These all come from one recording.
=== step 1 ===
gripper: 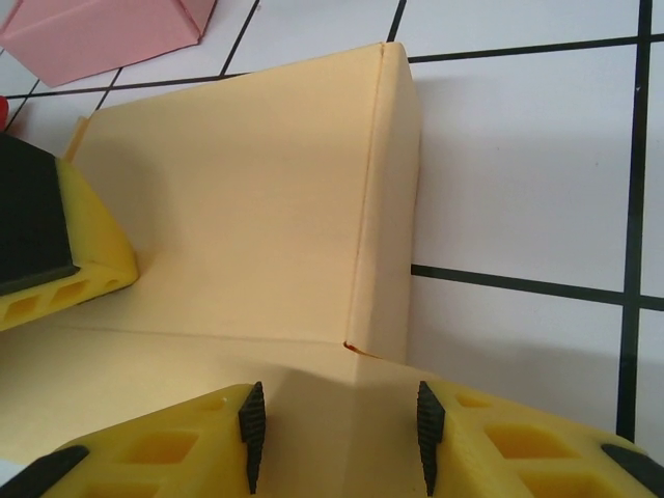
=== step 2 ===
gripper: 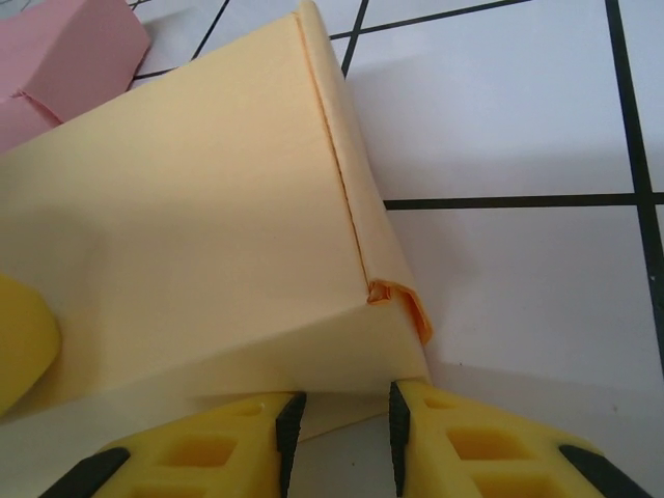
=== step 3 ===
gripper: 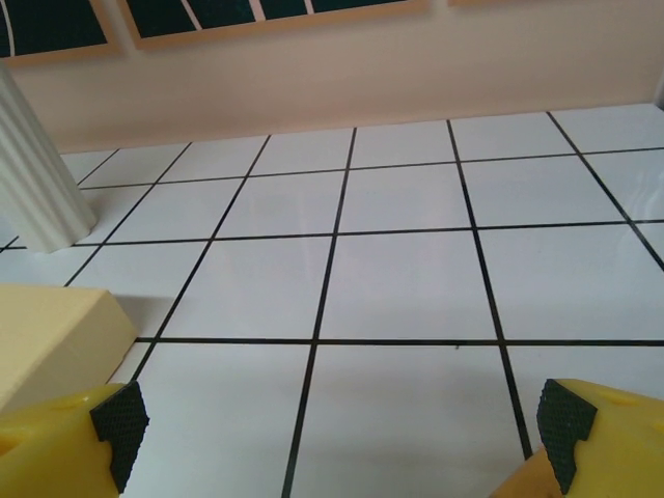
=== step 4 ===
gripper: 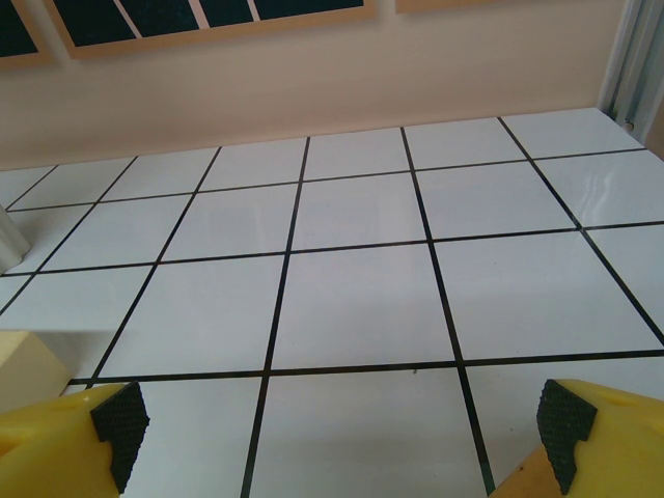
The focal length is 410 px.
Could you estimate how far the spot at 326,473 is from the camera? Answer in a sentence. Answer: In this image, the depth of the spot at 326,473 is roughly 17.3 cm.
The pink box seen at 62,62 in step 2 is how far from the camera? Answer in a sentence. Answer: The distance from the camera to the pink box seen at 62,62 in step 2 is 19.9 cm.
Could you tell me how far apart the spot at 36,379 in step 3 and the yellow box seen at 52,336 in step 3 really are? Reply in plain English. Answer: Straight-line distance, the spot at 36,379 in step 3 to the yellow box seen at 52,336 in step 3: 2.2 cm.
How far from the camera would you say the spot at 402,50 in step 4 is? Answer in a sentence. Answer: The distance from the camera to the spot at 402,50 in step 4 is 42.2 cm.
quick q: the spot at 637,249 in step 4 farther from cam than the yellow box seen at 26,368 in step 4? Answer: Yes.
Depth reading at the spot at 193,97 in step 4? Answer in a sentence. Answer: Along the camera's viewing axis, the spot at 193,97 in step 4 is 45.8 cm out.
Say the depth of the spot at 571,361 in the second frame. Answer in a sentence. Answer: Measured from the camera, the spot at 571,361 in the second frame is 9.2 cm away.
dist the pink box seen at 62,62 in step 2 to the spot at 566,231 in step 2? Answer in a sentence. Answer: The 3D distance between the pink box seen at 62,62 in step 2 and the spot at 566,231 in step 2 comes to 23.2 cm.
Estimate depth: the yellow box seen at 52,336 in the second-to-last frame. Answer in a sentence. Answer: Looking through the camera, the yellow box seen at 52,336 in the second-to-last frame is about 20.4 cm away.
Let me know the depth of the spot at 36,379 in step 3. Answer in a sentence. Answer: The distance from the camera to the spot at 36,379 in step 3 is 19.1 cm.
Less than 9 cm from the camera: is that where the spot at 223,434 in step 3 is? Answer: No.
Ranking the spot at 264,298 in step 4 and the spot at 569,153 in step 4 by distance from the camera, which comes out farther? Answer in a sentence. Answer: Measured from the camera, the farther of the spot at 264,298 in step 4 and the spot at 569,153 in step 4 is the spot at 569,153 in step 4.
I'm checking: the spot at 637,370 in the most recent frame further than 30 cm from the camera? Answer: No.
